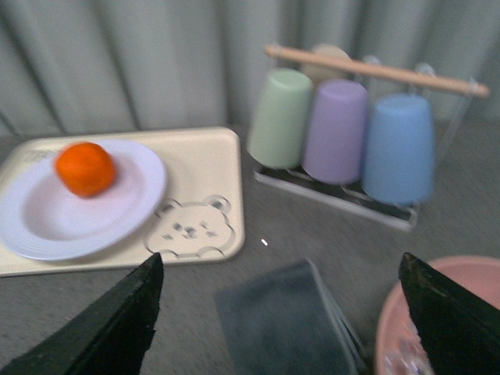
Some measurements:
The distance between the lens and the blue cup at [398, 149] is 33 cm.
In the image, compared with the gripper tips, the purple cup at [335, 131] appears higher.
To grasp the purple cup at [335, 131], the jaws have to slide right.
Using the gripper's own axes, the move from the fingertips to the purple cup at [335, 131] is 9 cm to the right, 5 cm down and 26 cm forward.
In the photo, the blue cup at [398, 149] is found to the right of the gripper.
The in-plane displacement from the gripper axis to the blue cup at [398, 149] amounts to 15 cm to the right and 6 cm down.
